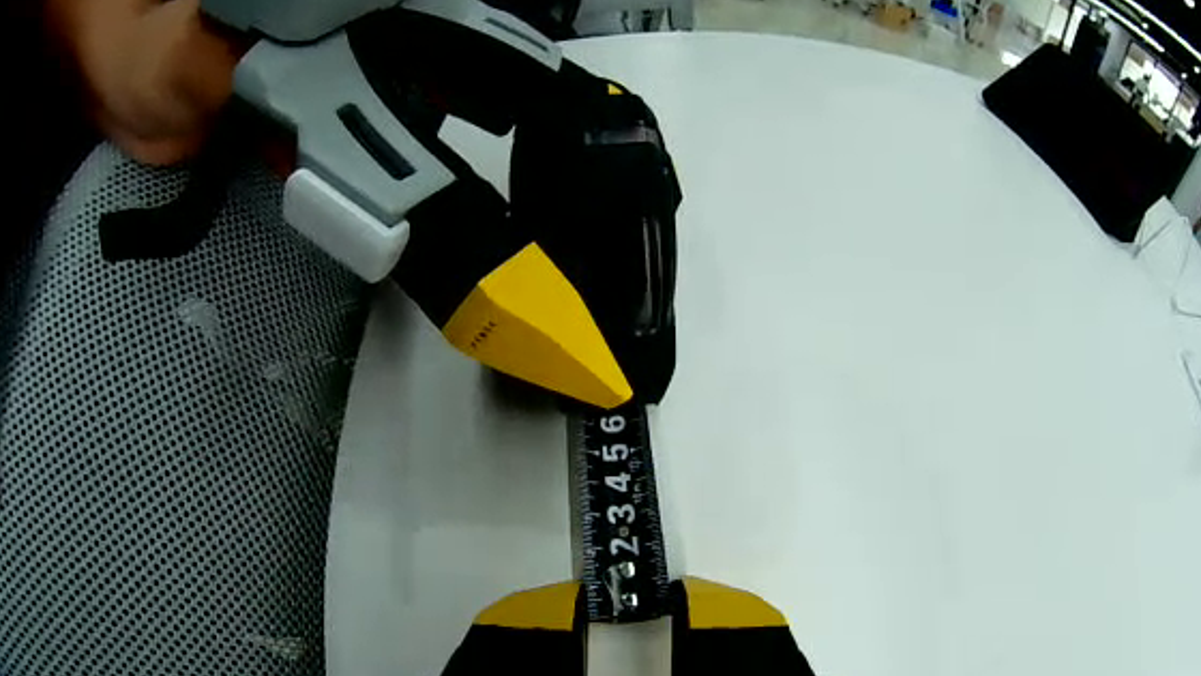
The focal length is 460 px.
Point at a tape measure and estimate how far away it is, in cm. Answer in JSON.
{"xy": [623, 567], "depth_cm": 10.8}
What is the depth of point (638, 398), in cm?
14.4
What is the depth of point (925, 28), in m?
2.26
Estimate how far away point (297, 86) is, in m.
0.07
